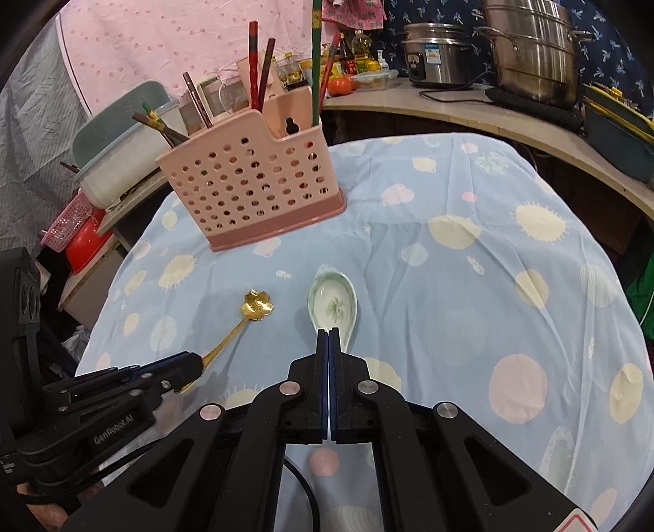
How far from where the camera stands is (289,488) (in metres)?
0.12

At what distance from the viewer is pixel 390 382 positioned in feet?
0.50

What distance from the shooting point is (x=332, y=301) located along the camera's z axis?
0.664 feet

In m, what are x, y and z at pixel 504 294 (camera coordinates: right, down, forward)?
(0.133, 0.015, 0.160)

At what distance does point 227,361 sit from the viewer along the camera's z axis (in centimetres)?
19.3

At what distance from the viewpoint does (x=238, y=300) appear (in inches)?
9.37

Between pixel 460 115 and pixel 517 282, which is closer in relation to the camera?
pixel 517 282

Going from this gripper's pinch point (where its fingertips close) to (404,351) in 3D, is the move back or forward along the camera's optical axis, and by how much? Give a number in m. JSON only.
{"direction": "forward", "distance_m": 0.034}

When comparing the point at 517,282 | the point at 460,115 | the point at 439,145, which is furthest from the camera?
the point at 460,115

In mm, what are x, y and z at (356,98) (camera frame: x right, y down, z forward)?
(89, -570, 671)

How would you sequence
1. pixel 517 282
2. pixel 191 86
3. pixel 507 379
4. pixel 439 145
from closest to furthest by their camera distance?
1. pixel 507 379
2. pixel 517 282
3. pixel 191 86
4. pixel 439 145

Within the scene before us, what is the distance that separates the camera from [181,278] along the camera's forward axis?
0.29 metres

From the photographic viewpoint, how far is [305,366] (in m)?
0.09

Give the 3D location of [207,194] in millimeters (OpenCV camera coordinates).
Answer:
(-136, -90, 251)

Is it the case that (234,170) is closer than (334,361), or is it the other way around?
(334,361)

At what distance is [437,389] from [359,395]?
94mm

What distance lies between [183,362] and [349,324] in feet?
0.40

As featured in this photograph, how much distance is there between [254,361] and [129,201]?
2.114 feet

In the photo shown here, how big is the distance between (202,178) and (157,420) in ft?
0.81

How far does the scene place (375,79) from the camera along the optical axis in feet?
2.25

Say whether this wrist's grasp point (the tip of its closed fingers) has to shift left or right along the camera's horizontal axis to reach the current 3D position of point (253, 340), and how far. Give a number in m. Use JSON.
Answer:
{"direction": "left", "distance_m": 0.065}

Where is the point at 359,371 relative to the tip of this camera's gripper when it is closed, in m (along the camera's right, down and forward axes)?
(0.010, 0.000, -0.039)

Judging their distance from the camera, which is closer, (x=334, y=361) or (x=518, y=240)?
(x=334, y=361)

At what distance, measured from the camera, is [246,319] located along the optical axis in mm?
217

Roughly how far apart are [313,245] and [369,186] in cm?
11.5

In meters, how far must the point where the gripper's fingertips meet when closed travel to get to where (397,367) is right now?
0.06

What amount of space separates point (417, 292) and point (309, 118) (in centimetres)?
21.8
